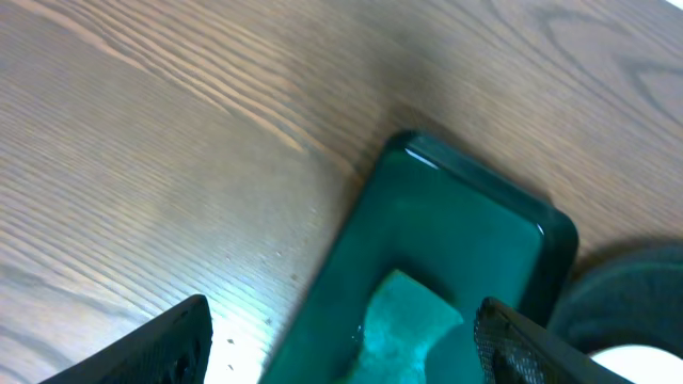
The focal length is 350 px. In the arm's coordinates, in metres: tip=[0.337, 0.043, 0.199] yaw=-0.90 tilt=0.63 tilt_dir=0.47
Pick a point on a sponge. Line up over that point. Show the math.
Sponge: at (411, 318)
Spot straight below the gripper: (307, 269)
Gap right in the image ~ 0.082 m
Gap up in the image ~ -0.037 m
Image right, in the arm's axes = (cos(yaw), sin(yaw)) = (cos(-0.90), sin(-0.90)) = (0.622, -0.783)
Image up, in the arm's axes = (-sin(yaw), cos(yaw)) = (0.783, 0.622)
Move = gap right * image right + gap up * image up = 0.082 * (0.622, -0.783) + (-0.037) * (0.783, 0.622) = (0.022, -0.087) m
New position = tip + move = (0.337, 0.043) + (0.022, -0.087) = (0.359, -0.044) m
Distance to move = sqrt(0.022**2 + (-0.087)**2) = 0.090 m
Lined up already (within 0.02 m)? 0.090 >= 0.02, so no
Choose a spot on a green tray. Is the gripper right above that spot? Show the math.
Green tray: at (444, 224)
Spot straight below the gripper: (307, 269)
Gap right in the image ~ 0.121 m
Gap up in the image ~ 0.040 m
Image right, in the arm's axes = (cos(yaw), sin(yaw)) = (cos(-0.90), sin(-0.90)) = (0.622, -0.783)
Image up, in the arm's axes = (-sin(yaw), cos(yaw)) = (0.783, 0.622)
Move = gap right * image right + gap up * image up = 0.121 * (0.622, -0.783) + 0.040 * (0.783, 0.622) = (0.107, -0.070) m
New position = tip + move = (0.337, 0.043) + (0.107, -0.070) = (0.444, -0.027) m
Distance to move = sqrt(0.107**2 + (-0.070)**2) = 0.128 m
Lined up (within 0.02 m)? 0.128 >= 0.02, so no
